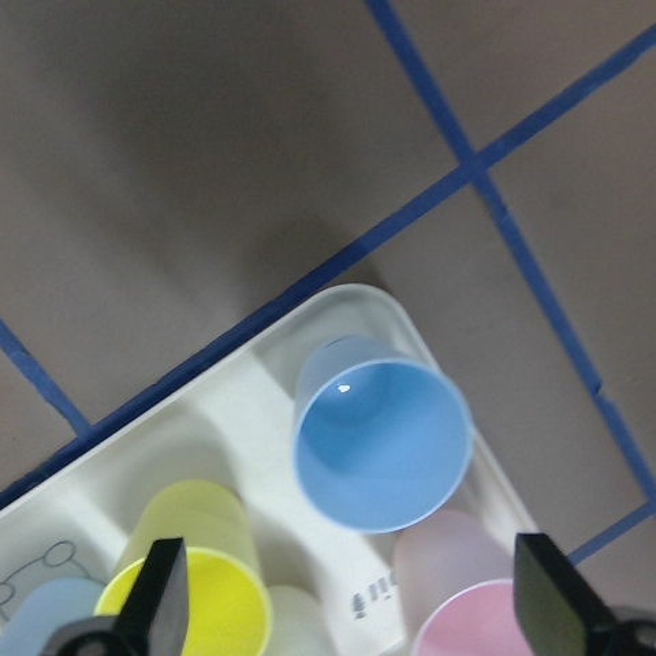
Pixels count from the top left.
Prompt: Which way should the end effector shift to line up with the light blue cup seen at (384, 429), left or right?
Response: right

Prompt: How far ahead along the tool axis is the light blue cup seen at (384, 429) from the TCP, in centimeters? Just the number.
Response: 16.0

